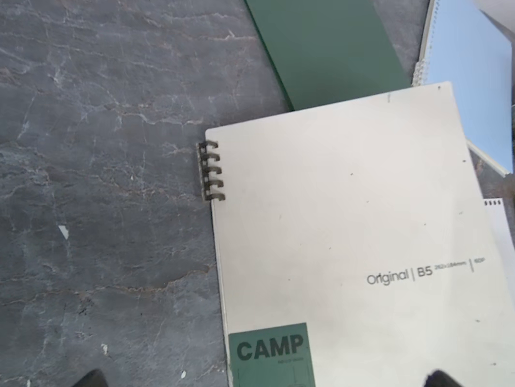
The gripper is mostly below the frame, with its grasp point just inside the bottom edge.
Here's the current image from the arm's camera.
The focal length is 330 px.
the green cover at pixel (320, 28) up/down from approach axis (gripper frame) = 8.0 centimeters up
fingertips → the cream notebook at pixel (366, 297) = 14.8 centimeters
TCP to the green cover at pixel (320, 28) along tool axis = 33.5 centimeters
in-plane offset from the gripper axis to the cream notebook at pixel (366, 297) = 6.8 centimeters right / 7.3 centimeters down
